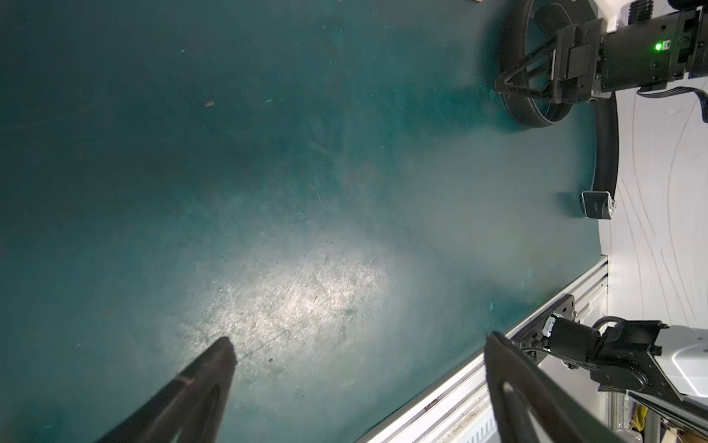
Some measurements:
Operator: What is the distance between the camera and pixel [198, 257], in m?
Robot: 0.178
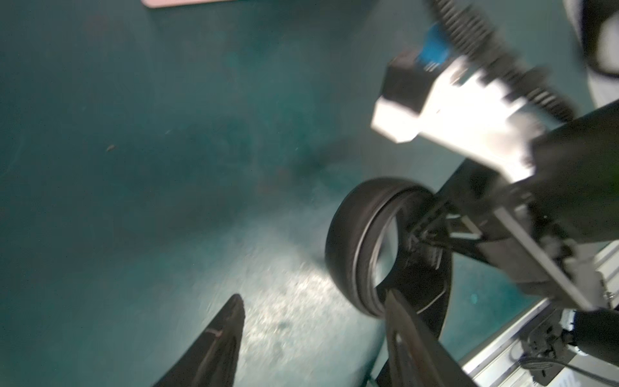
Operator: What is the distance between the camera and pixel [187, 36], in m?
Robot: 0.198
